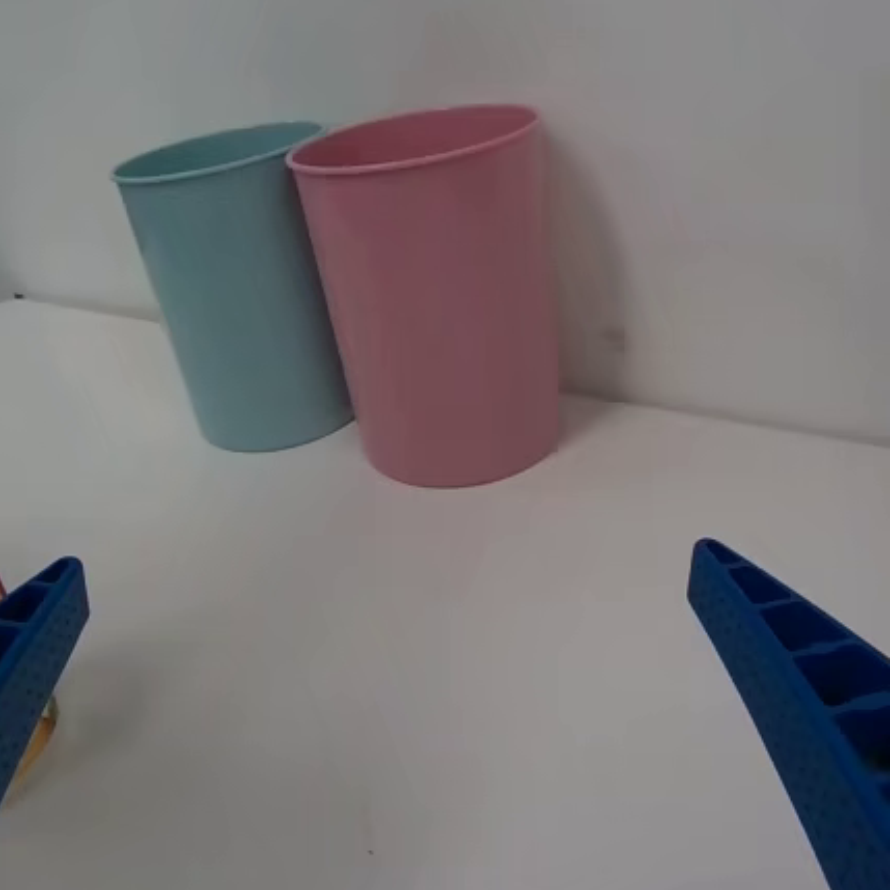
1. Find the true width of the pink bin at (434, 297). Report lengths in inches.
about 5.9 inches
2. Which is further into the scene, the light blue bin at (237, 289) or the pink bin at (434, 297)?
the light blue bin
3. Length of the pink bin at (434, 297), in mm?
about 271 millimetres
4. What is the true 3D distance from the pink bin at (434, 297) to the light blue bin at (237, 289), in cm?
about 16.2 centimetres
